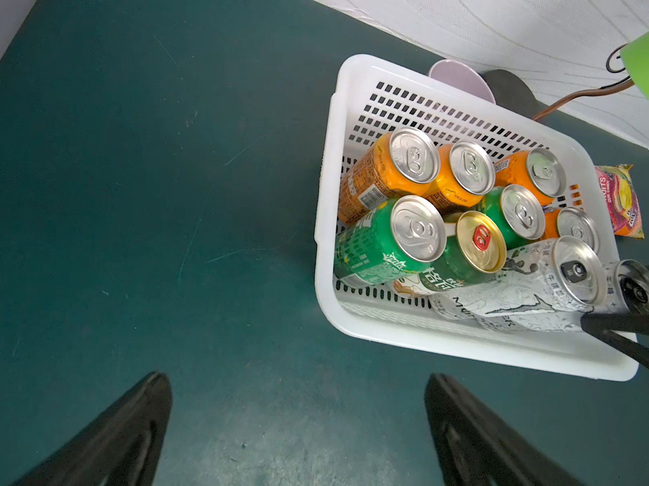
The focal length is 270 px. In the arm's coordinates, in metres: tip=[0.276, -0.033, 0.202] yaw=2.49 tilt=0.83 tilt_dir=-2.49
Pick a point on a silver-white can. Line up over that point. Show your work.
Silver-white can: at (550, 277)
Where the gripper would land: (245, 352)
Error right in the image ≈ 0.219 m
Error up in the image ≈ 0.054 m
Image right, in the arm's axes = (cos(yaw), sin(yaw)) = (cos(2.49), sin(2.49)) = (-0.795, 0.606)
Image up, in the arm's axes = (-sin(yaw), cos(yaw)) = (-0.606, -0.795)
Move = error right × image right + error up × image up = 0.219 × (-0.795, 0.606) + 0.054 × (-0.606, -0.795) = (-0.207, 0.090) m
Target = tip + move = (0.276, -0.033) + (-0.207, 0.090) = (0.069, 0.057) m
Length of the move = √((-0.207)² + 0.090²) = 0.226 m
Lined up to begin with (within 0.02 m)? 0.226 ≥ 0.02, so no
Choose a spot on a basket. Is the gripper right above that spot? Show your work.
Basket: at (385, 96)
Where the gripper would land: (245, 352)
Error right in the image ≈ 0.135 m
Error up in the image ≈ 0.255 m
Image right, in the arm's axes = (cos(yaw), sin(yaw)) = (cos(2.49), sin(2.49)) = (-0.795, 0.606)
Image up, in the arm's axes = (-sin(yaw), cos(yaw)) = (-0.606, -0.795)
Move = error right × image right + error up × image up = 0.135 × (-0.795, 0.606) + 0.255 × (-0.606, -0.795) = (-0.262, -0.121) m
Target = tip + move = (0.276, -0.033) + (-0.262, -0.121) = (0.014, -0.154) m
Length of the move = √((-0.262)² + (-0.121)²) = 0.289 m
Lined up (within 0.02 m)? 0.289 ≥ 0.02, so no
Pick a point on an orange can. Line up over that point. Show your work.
Orange can: at (534, 169)
Where the gripper would land: (245, 352)
Error right in the image ≈ 0.277 m
Error up in the image ≈ 0.167 m
Image right, in the arm's axes = (cos(yaw), sin(yaw)) = (cos(2.49), sin(2.49)) = (-0.795, 0.606)
Image up, in the arm's axes = (-sin(yaw), cos(yaw)) = (-0.606, -0.795)
Move = error right × image right + error up × image up = 0.277 × (-0.795, 0.606) + 0.167 × (-0.606, -0.795) = (-0.321, 0.035) m
Target = tip + move = (0.276, -0.033) + (-0.321, 0.035) = (-0.045, 0.002) m
Length of the move = √((-0.321)² + 0.035²) = 0.323 m
Lined up to begin with (within 0.02 m)? 0.323 ≥ 0.02, so no
